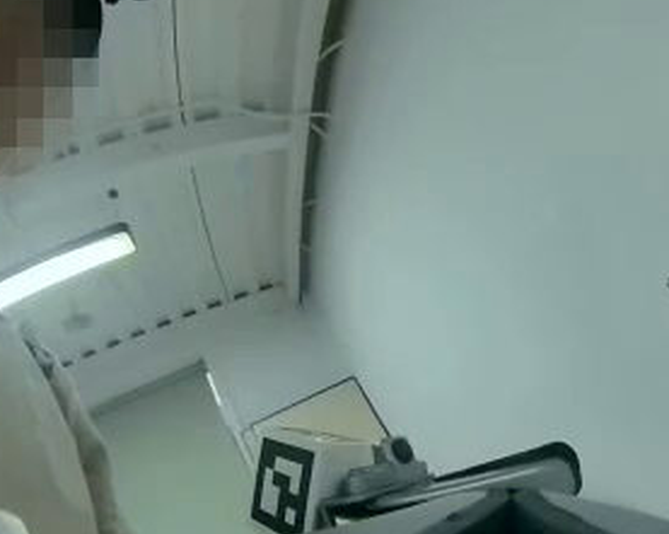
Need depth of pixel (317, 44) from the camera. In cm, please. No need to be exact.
166 centimetres
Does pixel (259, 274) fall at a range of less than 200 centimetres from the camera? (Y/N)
N
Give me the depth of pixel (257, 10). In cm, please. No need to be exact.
164 centimetres
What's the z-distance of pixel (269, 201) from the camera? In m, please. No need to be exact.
2.76 metres
